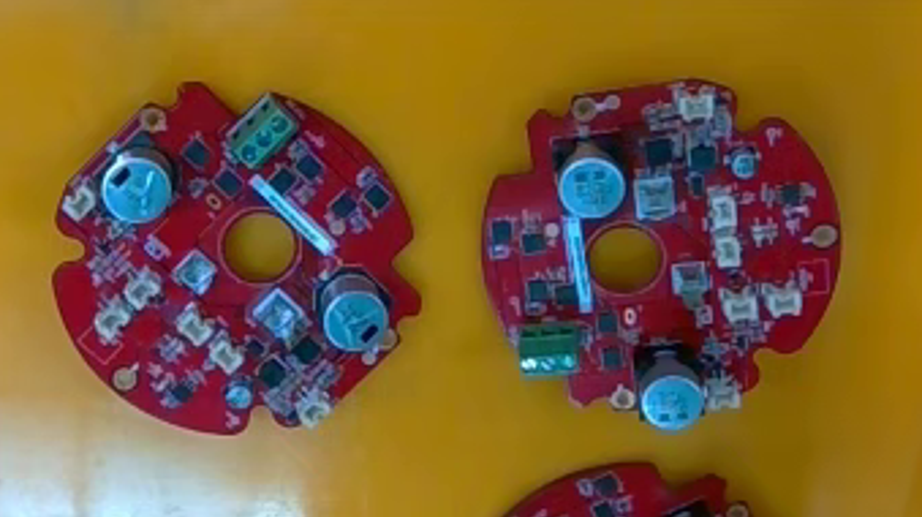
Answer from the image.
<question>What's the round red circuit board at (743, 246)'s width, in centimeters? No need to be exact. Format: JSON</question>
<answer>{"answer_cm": 9}</answer>
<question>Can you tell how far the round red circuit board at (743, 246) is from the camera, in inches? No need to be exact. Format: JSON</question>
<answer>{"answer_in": 11}</answer>
